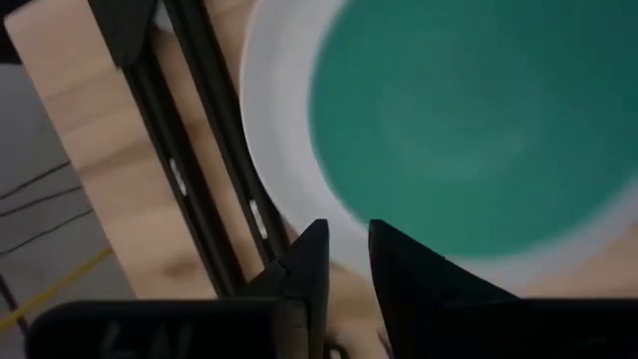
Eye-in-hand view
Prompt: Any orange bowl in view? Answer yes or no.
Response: no

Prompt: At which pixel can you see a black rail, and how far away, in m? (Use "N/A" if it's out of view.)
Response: (232, 150), 0.241 m

